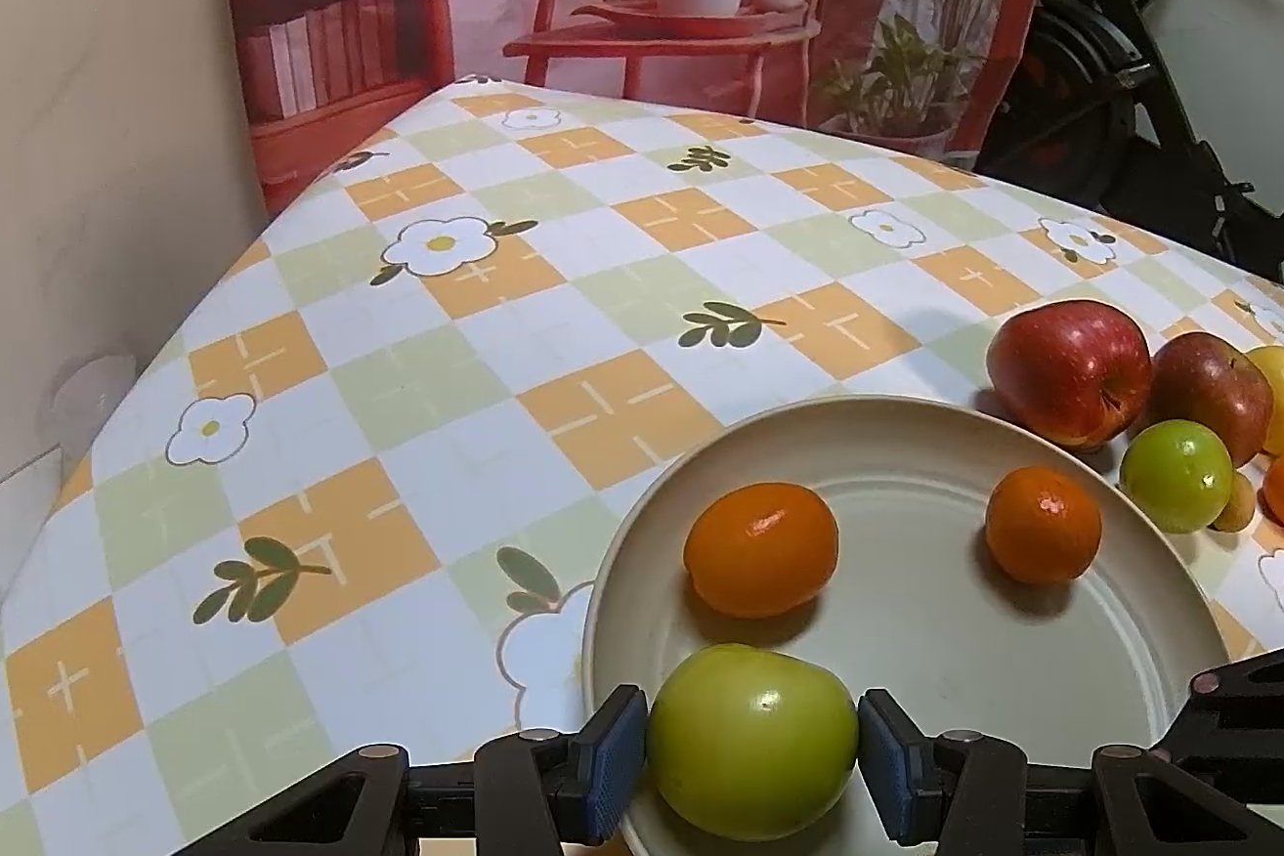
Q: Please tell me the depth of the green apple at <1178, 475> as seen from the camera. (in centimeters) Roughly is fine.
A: around 24 cm
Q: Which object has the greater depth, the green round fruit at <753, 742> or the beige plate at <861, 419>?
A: the beige plate
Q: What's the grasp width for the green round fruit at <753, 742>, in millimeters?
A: around 44 mm
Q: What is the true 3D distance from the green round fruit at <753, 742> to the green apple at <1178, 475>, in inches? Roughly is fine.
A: around 8 in
